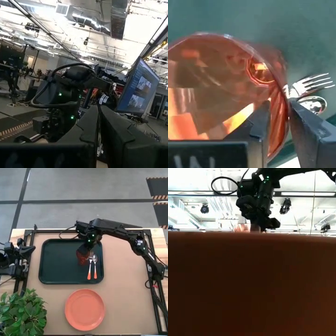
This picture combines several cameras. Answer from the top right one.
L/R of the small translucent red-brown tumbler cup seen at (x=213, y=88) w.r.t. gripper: left
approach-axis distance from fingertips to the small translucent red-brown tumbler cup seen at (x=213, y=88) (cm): 4.3
